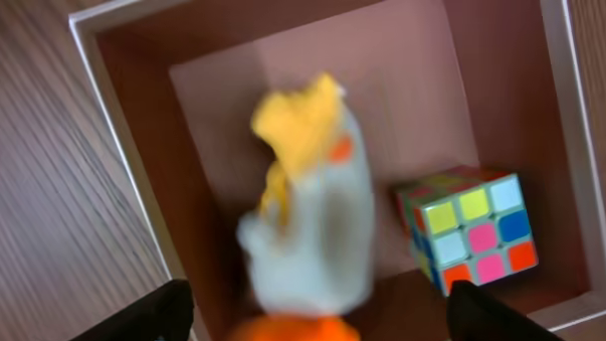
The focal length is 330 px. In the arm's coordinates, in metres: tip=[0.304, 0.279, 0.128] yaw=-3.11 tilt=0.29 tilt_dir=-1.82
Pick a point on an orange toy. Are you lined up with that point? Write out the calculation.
Orange toy: pixel (278, 338)
Going straight down, the gripper lands at: (303, 225)
Error right in the picture ≈ -0.013 m
Error up in the picture ≈ -0.062 m
Picture right, in the arm's axes = (cos(yaw), sin(yaw)) = (cos(-3.11), sin(-3.11)) = (-1.000, -0.032)
Picture up, in the arm's axes = (-sin(yaw), cos(yaw)) = (0.032, -1.000)
Move = error right · picture right + error up · picture up = -0.013 · (-1.000, -0.032) + (-0.062) · (0.032, -1.000) = (0.011, 0.062) m
Target = tip + move = (0.304, 0.279) + (0.011, 0.062) = (0.315, 0.341) m
Length of the move = √(0.011² + 0.062²) = 0.063 m
Lined up (within 0.02 m)? 0.063 ≥ 0.02, so no
